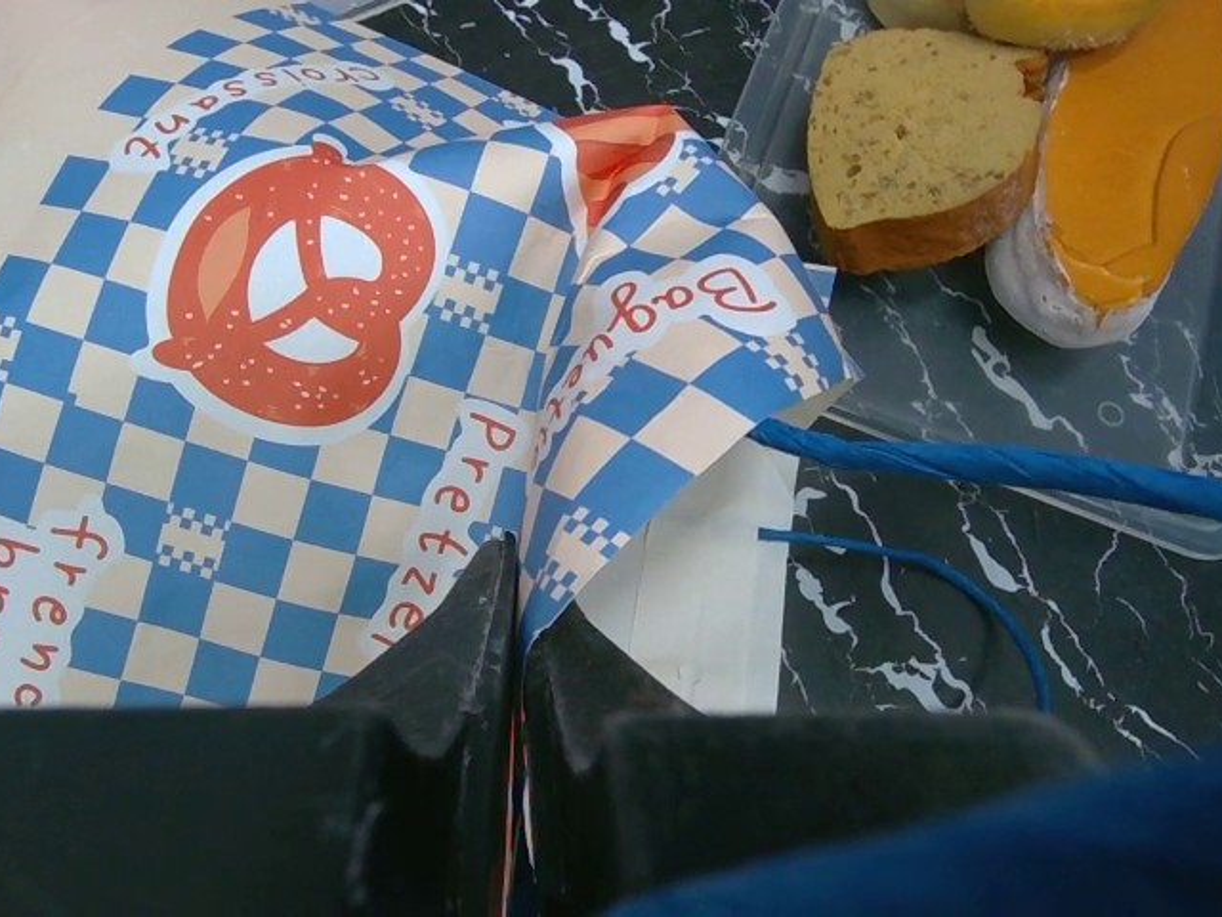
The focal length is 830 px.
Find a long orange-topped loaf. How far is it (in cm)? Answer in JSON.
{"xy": [1140, 94], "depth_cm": 33.9}
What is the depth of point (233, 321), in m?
0.20
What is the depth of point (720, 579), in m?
0.32
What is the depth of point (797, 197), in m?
0.37
